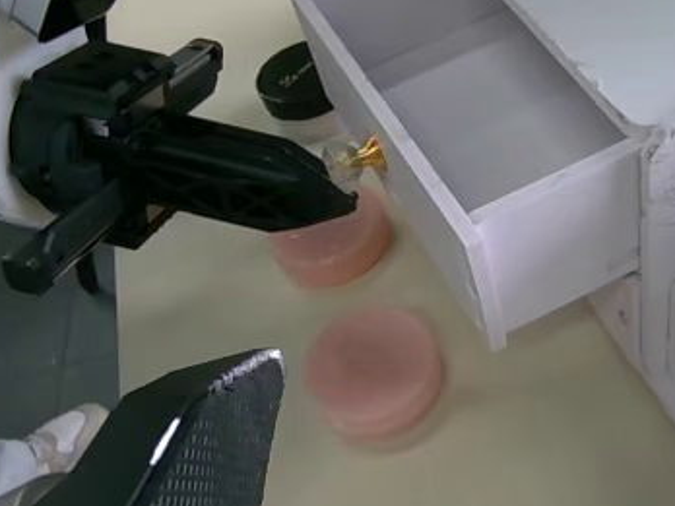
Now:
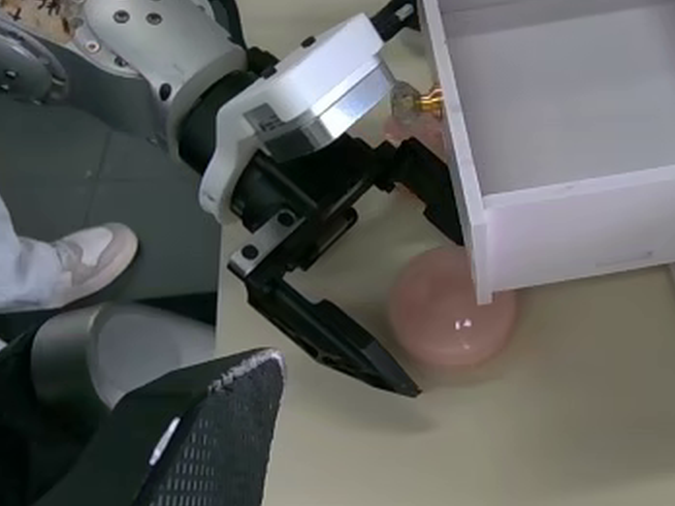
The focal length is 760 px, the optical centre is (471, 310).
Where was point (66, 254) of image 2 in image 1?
[40, 447]
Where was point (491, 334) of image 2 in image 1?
[417, 422]
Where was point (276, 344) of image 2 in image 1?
hidden
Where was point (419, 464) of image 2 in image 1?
out of view
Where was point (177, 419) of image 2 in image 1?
on the gripper
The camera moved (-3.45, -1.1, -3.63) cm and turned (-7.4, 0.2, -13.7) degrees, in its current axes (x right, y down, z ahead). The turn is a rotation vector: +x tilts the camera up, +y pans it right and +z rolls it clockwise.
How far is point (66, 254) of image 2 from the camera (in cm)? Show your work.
In image 1: (40, 447)
Lens distortion: too large to triangulate
Estimated depth ≈ 116.3 cm
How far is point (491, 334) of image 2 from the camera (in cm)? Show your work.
In image 1: (417, 422)
Lens distortion: small
Corrected for the turn = (417, 422) rotated by (7.4, -0.2, 13.7) degrees = (402, 308)
Disparity in x = 402 - 491 = -89 px
Pixels from centre = 402 - 471 = -69 px
Depth = (focal length × move right - pixels from centre × move ahead) / disparity = (760 × (-3.45) - (-69) × (-3.63)) / (-89) = (-2622 - 250.47) / (-89) = -2872.47 / (-89) = 32.3 cm
